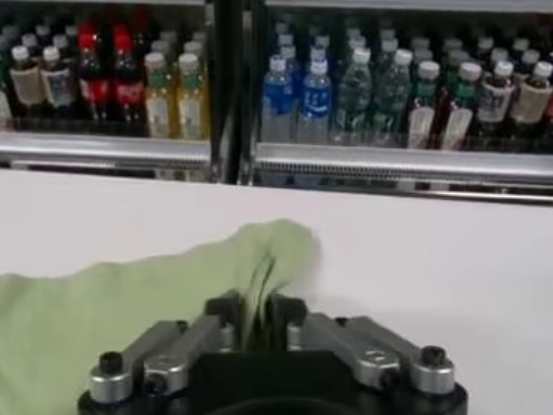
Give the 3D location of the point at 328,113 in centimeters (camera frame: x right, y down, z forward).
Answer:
(10.6, -19.6, 103.5)

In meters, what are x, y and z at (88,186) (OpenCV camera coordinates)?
(-0.118, -0.013, 0.298)

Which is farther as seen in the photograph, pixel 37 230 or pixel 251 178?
pixel 251 178

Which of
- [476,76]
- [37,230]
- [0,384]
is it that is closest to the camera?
[0,384]

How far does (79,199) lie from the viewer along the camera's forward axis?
11.41 inches

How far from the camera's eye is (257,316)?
0.816 ft

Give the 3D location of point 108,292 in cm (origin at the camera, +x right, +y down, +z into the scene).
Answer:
(-8.8, 4.5, 25.2)

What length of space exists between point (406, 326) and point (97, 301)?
157 millimetres

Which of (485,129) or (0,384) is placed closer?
(0,384)

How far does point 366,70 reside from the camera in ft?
3.216

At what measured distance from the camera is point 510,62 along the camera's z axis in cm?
98.3

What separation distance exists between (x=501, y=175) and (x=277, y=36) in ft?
1.817

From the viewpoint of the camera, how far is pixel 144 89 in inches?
40.26

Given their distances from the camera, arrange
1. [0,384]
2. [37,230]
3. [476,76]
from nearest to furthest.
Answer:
[0,384] < [37,230] < [476,76]

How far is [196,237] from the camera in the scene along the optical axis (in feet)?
0.889

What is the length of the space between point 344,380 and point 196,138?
944 millimetres

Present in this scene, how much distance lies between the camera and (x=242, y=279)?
0.261 meters

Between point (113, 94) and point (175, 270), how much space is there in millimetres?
874

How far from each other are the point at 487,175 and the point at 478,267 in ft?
2.759

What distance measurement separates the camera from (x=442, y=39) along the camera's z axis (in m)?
1.105

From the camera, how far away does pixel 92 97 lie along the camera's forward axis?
1021 mm
